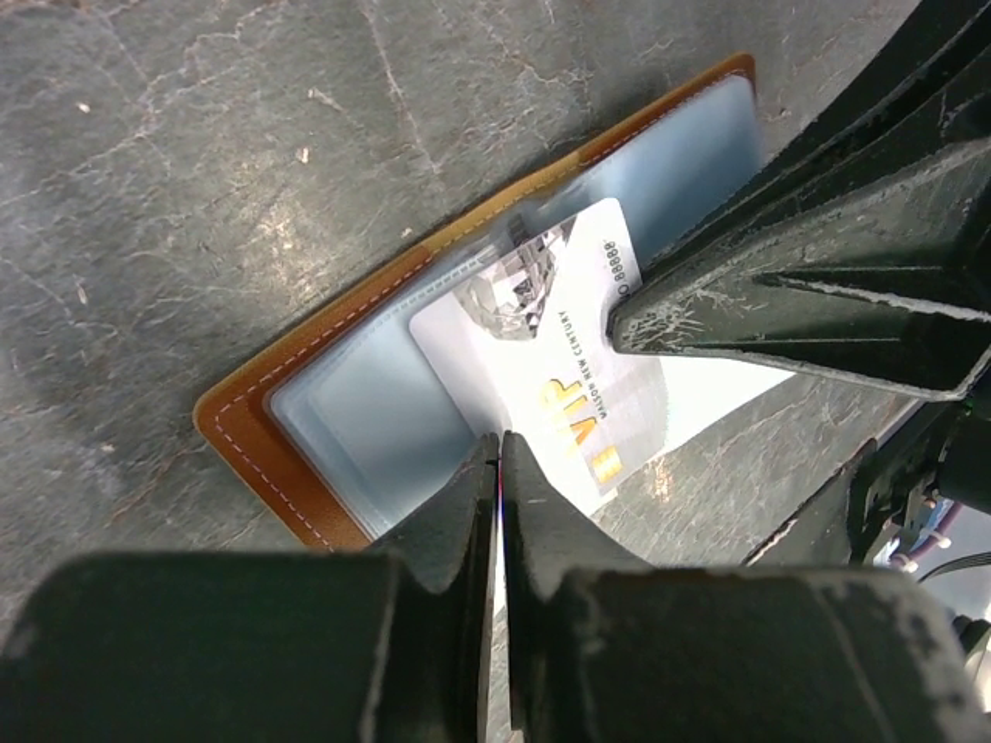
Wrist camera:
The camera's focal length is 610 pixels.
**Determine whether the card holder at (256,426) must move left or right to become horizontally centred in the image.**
right

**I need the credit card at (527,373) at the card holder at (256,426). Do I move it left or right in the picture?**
left

